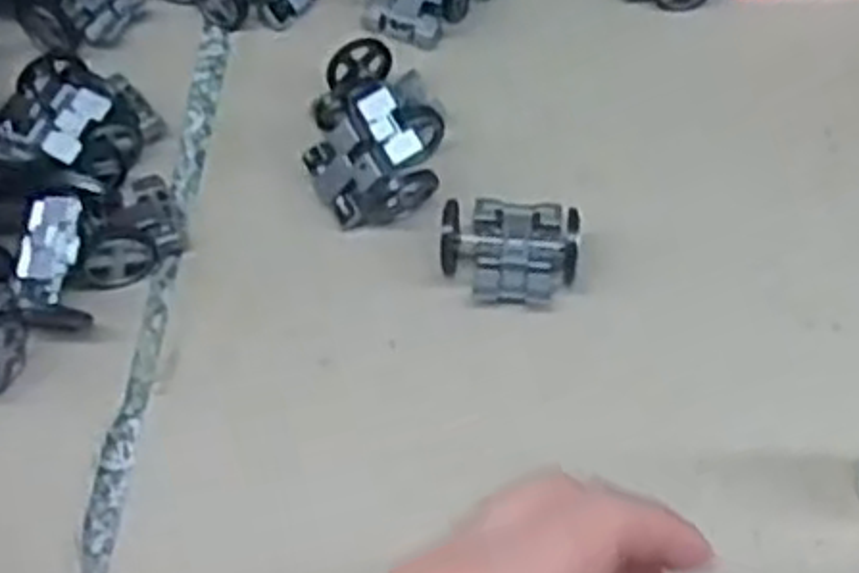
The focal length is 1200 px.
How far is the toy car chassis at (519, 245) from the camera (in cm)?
42.9
